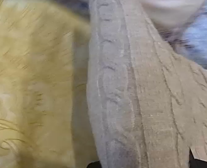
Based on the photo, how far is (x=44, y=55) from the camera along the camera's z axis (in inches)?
6.01

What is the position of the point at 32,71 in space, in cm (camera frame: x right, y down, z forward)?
(-5.6, -1.1, 14.2)

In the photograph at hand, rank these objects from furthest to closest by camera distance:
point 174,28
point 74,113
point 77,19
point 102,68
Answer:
point 174,28
point 77,19
point 74,113
point 102,68

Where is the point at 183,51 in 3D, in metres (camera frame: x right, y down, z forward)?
(0.120, -0.051, 0.266)

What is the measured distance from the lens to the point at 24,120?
128 millimetres

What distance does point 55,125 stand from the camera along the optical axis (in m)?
0.14

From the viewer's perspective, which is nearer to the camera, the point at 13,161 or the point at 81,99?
the point at 13,161

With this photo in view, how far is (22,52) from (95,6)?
0.07 m

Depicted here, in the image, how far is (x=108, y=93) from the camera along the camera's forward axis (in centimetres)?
8.7

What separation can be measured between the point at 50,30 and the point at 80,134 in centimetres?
9.4

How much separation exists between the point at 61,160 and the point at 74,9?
0.15 metres

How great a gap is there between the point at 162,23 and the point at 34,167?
0.671 feet

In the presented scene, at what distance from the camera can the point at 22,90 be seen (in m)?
0.14

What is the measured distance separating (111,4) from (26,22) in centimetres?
8.8

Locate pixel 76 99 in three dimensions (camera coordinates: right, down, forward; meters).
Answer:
(-0.022, 0.012, 0.156)

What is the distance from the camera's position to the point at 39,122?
0.13 metres

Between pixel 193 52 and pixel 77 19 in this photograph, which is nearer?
pixel 77 19

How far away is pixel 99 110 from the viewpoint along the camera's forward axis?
3.45 inches

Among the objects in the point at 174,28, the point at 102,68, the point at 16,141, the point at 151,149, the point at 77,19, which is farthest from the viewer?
the point at 174,28

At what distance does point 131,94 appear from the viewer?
81 millimetres

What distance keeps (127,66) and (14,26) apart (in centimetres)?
12.1

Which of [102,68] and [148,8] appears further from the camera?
[148,8]

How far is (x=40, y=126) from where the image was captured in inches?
5.07
